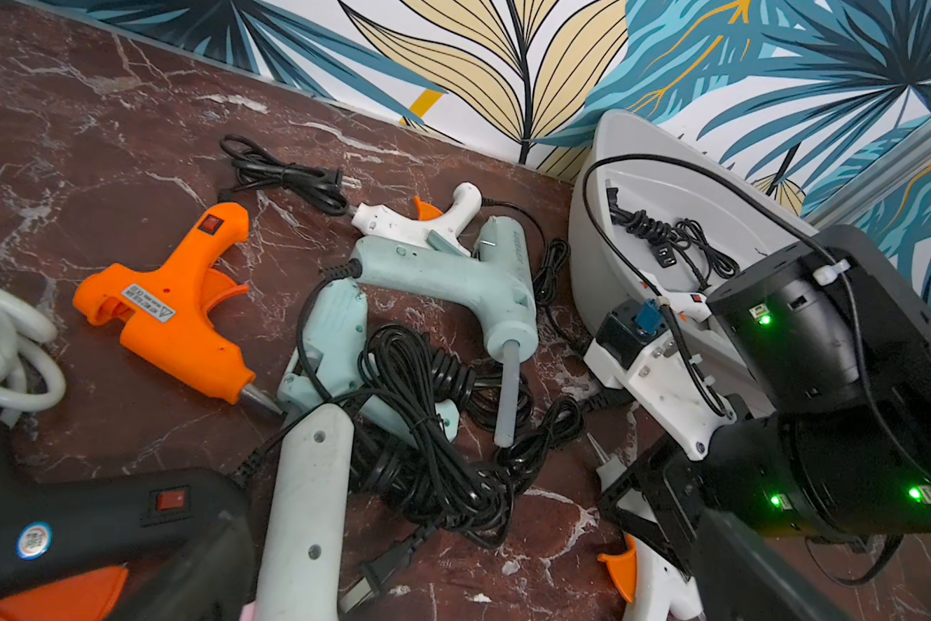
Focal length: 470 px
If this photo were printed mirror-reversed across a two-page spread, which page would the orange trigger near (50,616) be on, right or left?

right

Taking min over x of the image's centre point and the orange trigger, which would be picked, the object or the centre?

the object

